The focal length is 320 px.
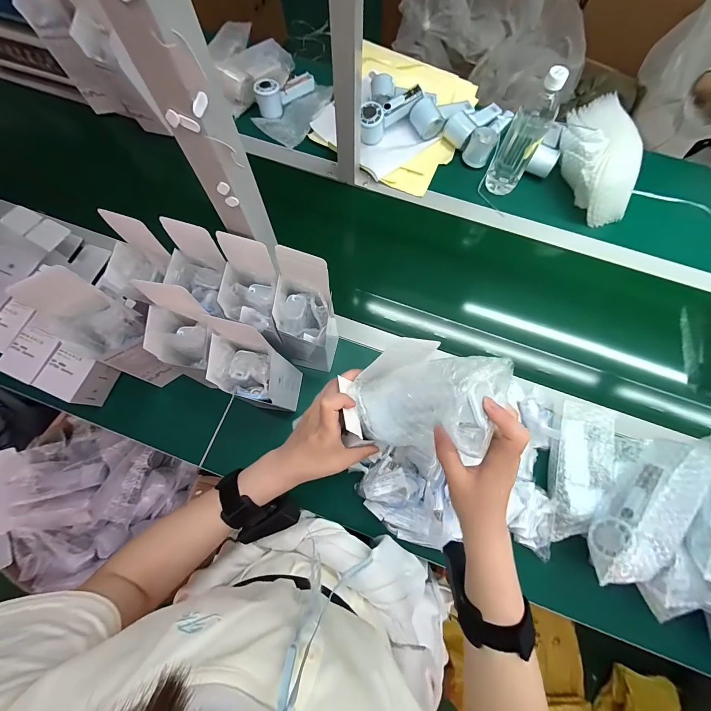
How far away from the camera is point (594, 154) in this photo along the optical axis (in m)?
0.605

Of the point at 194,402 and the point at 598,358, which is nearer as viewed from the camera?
the point at 194,402

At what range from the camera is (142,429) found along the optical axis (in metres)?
0.611

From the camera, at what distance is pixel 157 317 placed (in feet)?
1.342

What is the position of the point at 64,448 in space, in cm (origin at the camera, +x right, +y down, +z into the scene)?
(-79.9, 25.5, 88.0)

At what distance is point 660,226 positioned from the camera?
0.757m

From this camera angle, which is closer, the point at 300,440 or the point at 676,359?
the point at 300,440

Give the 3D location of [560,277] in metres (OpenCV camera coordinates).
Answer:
(0.548, -0.208, 0.857)

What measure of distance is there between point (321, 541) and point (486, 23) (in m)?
1.750

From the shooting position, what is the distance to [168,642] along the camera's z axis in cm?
19.9

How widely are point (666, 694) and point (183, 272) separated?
65.92 inches

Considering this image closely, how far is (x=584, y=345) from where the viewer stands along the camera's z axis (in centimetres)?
86.0

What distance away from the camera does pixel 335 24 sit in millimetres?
446

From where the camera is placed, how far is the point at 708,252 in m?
0.683

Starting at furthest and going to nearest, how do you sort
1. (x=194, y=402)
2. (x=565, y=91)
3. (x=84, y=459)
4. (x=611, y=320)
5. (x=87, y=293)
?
(x=565, y=91), (x=84, y=459), (x=611, y=320), (x=194, y=402), (x=87, y=293)

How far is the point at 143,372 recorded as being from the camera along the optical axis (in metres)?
0.513

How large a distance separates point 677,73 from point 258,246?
1.523m

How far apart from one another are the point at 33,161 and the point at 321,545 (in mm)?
1386

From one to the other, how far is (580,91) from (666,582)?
180.4cm

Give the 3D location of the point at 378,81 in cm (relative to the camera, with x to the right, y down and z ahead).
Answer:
(5.0, -61.1, 71.4)

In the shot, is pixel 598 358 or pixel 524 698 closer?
pixel 524 698

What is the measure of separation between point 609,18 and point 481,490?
195.3cm

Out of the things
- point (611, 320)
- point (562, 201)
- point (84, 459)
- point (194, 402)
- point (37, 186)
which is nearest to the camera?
point (194, 402)
